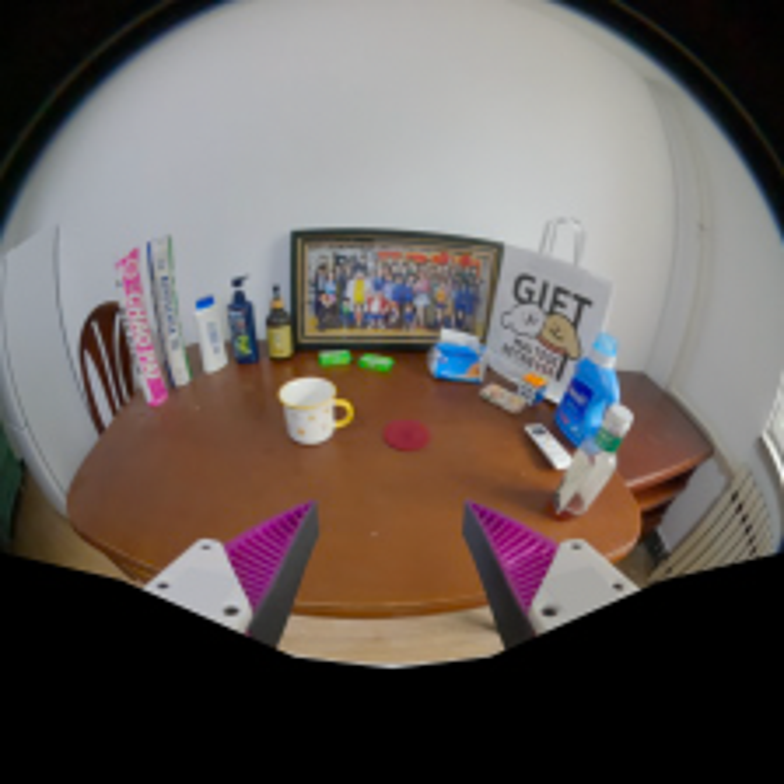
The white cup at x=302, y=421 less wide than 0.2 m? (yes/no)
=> yes
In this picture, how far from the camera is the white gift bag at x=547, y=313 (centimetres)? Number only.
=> 63.7
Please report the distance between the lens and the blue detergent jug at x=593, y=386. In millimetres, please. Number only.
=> 494
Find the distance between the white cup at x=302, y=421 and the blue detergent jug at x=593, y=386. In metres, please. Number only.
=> 0.531
